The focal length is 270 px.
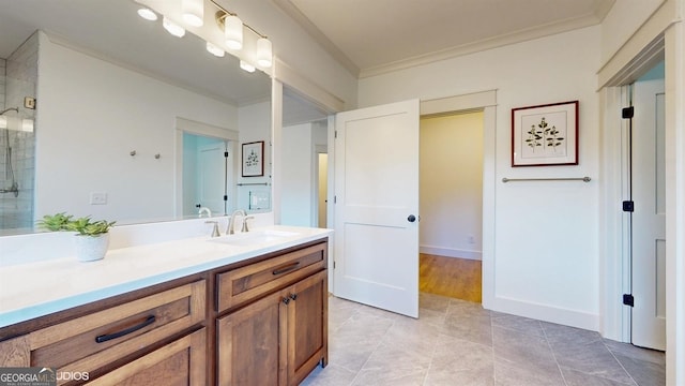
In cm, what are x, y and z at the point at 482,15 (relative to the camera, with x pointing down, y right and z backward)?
(-142, 112, -217)

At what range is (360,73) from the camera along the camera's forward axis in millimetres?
3172

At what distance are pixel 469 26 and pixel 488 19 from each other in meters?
0.15

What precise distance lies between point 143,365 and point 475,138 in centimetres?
474

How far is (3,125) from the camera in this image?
945 mm

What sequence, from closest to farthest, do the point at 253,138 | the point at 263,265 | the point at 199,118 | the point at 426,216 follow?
the point at 263,265, the point at 199,118, the point at 253,138, the point at 426,216

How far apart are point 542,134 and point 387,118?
1317mm

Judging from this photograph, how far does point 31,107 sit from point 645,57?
3060 mm

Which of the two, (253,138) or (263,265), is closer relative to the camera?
(263,265)

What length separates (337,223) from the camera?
284 centimetres

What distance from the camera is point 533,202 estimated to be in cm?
238

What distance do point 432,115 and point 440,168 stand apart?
2.08 metres

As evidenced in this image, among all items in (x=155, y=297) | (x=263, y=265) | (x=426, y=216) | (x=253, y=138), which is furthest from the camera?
(x=426, y=216)

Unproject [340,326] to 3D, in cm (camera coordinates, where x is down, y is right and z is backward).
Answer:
(110, -1, -224)

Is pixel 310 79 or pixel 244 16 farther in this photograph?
pixel 310 79

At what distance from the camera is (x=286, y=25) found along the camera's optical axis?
2.13m

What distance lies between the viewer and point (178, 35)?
145 cm

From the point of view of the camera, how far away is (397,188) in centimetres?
248

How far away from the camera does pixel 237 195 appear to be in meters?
1.83

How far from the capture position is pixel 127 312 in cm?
77

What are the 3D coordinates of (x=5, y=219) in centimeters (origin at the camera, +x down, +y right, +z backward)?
(9, -118, -95)

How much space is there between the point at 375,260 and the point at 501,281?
1171 millimetres

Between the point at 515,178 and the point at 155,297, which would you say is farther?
the point at 515,178
